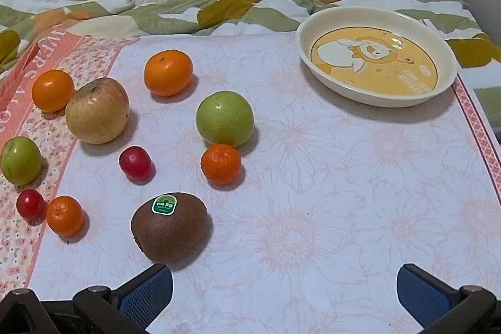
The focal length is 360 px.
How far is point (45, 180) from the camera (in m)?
0.33
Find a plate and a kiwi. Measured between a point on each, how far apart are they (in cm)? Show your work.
Plate: at (378, 57), depth ≈ 42.3 cm
Kiwi: at (170, 224), depth ≈ 25.8 cm
Offset across the image ≈ 28.3 cm
Depth offset = 42.3 − 25.8 = 16.5 cm
Straight-line distance = √(offset across the image² + depth offset²) = √(28.3² + 16.5²) = 32.8 cm
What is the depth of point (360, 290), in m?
0.26
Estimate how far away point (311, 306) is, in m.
0.26
